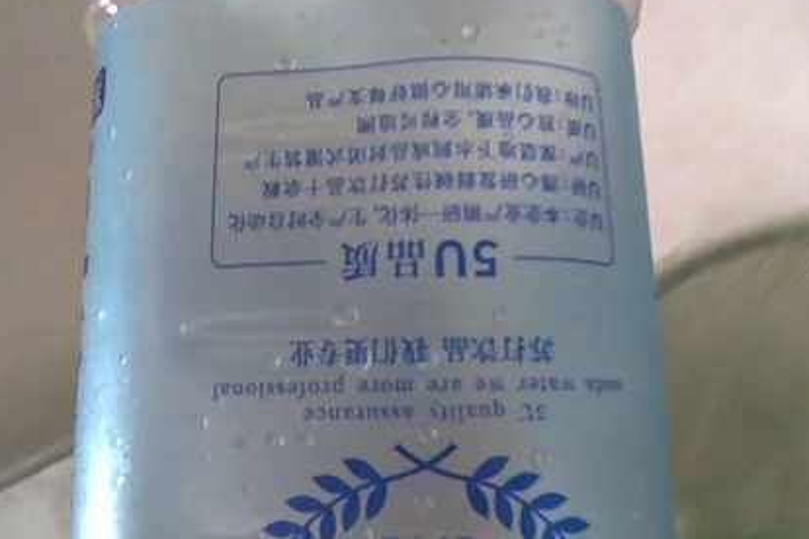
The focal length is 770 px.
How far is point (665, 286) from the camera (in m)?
0.29
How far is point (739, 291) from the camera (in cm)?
29.0
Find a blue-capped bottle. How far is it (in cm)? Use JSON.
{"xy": [374, 532], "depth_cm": 5.8}
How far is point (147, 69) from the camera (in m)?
0.07
